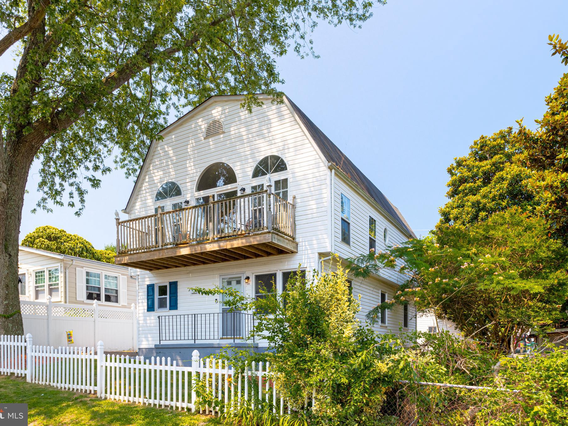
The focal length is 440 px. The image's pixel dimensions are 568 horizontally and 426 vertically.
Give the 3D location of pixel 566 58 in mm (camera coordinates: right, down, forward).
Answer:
(6134, -3361, 9709)

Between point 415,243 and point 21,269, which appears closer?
point 415,243

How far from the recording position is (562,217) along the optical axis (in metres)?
9.93

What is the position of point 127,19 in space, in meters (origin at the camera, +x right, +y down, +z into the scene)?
(-4.60, -5.66, 12.94)

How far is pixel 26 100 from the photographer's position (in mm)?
12806

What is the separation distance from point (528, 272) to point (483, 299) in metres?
1.42

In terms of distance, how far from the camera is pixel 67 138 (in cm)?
1652

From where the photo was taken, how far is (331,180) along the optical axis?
503 inches

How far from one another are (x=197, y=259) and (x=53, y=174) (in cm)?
742

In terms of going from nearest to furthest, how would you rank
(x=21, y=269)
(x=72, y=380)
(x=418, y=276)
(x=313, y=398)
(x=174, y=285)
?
(x=313, y=398) < (x=72, y=380) < (x=418, y=276) < (x=174, y=285) < (x=21, y=269)

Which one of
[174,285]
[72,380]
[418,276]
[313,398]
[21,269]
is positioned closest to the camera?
[313,398]

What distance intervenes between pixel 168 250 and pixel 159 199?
3212mm

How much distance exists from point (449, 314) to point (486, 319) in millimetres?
1087

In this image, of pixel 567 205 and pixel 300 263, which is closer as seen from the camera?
pixel 567 205

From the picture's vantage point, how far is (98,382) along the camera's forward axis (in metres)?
9.11

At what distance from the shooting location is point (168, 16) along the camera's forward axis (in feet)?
44.5

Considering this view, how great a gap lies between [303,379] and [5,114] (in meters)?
13.1

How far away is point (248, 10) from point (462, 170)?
11.5 meters

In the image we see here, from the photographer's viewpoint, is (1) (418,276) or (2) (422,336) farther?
(1) (418,276)

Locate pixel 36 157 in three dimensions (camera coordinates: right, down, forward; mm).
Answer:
(-8907, -1984, 15803)

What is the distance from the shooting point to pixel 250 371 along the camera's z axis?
7.47m

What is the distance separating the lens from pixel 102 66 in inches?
616

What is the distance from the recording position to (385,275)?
16.6m
